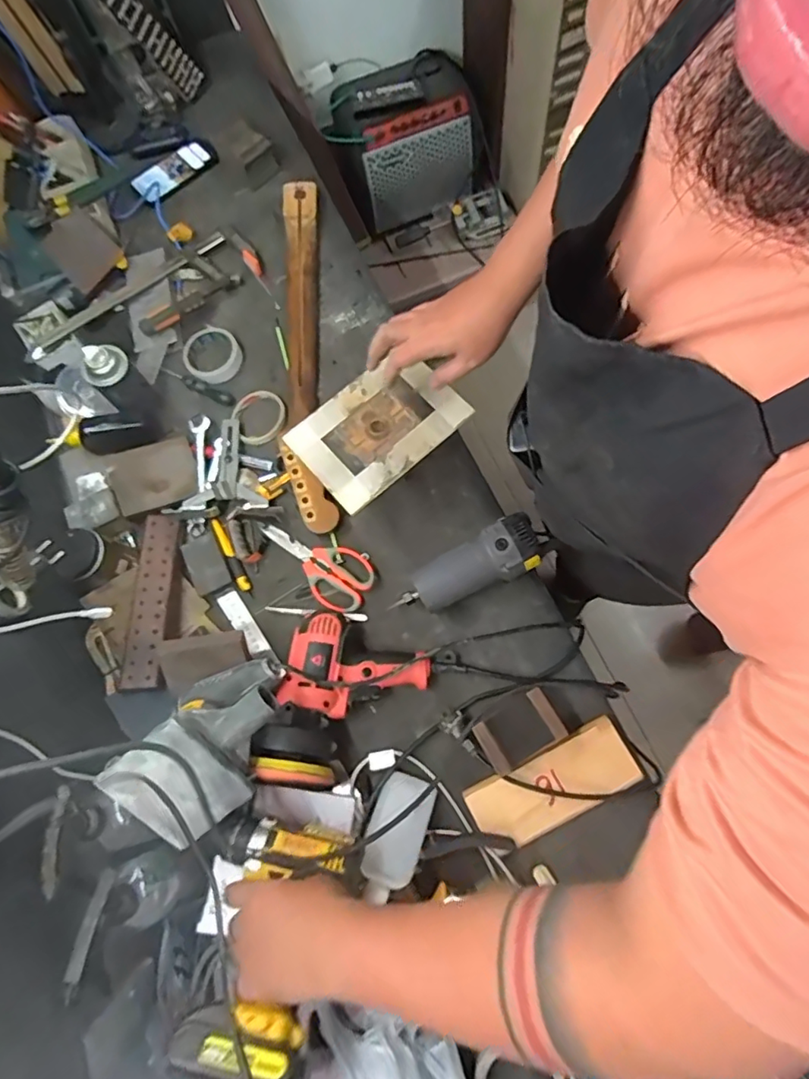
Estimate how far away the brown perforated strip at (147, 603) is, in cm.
73.8
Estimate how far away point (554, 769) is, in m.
0.63
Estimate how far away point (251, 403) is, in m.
0.84
